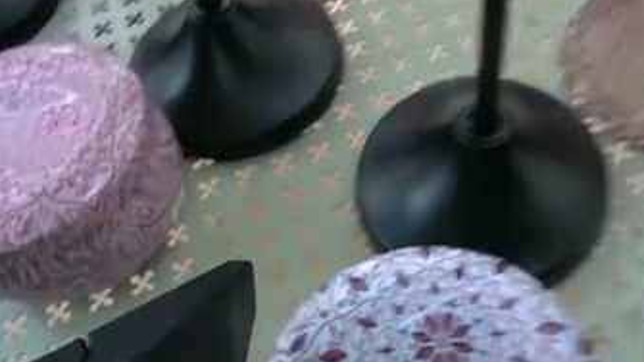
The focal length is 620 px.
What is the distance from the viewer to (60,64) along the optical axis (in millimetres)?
162

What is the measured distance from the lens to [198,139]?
188mm

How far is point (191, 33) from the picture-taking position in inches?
7.43

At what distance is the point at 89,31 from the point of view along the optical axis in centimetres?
22.2

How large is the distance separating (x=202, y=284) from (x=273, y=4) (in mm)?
123

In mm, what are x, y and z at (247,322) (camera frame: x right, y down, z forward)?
(-12, 24, 108)

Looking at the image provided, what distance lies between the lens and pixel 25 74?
163 millimetres

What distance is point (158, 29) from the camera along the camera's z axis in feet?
0.66

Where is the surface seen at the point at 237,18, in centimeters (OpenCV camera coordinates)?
(-2.4, -4.8, 18.9)

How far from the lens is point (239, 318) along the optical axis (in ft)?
0.34

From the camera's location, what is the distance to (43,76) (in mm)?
161

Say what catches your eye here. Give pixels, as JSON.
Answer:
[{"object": "stubby pink holder", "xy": [33, 162]}, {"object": "pale green shelf", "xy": [264, 220]}]
